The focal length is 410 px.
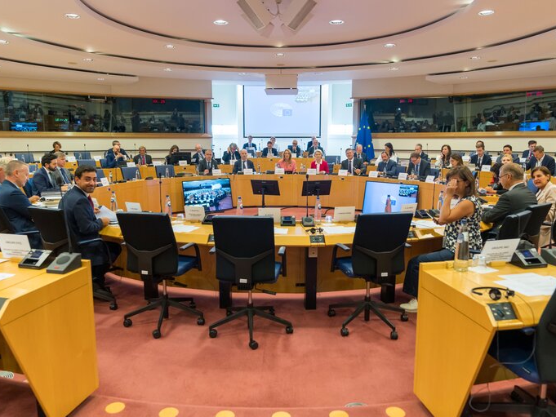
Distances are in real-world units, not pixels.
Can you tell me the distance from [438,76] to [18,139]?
1211 cm

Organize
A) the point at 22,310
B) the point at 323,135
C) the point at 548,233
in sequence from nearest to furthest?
the point at 22,310
the point at 548,233
the point at 323,135

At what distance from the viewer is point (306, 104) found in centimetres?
1559

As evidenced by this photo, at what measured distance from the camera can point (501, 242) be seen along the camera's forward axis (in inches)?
103

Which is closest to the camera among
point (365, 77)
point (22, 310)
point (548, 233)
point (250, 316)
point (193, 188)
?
point (22, 310)

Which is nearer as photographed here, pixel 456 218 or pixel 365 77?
pixel 456 218

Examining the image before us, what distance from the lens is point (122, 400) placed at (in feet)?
8.25

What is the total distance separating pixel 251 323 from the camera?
3437 mm

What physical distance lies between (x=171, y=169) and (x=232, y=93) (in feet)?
25.0

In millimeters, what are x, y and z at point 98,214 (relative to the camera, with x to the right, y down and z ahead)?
(-1995, 63, 4550)

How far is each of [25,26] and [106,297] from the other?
5.08 metres

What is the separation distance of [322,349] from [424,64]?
8619mm

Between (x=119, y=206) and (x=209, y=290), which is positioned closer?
(x=209, y=290)

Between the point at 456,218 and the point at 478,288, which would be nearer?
the point at 478,288

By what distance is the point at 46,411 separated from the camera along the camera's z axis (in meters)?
2.14

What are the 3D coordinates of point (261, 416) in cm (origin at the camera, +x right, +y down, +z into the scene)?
(-9, 119, 235)

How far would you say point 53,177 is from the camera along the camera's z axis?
683cm

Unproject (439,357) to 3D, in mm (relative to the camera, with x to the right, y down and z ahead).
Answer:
(887, 820, 2258)

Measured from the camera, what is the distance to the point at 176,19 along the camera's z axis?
257 inches

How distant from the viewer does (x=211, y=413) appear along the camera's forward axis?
239 centimetres

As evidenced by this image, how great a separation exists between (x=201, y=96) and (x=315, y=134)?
4568mm

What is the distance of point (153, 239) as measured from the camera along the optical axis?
137 inches

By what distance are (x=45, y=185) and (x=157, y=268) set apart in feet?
13.7
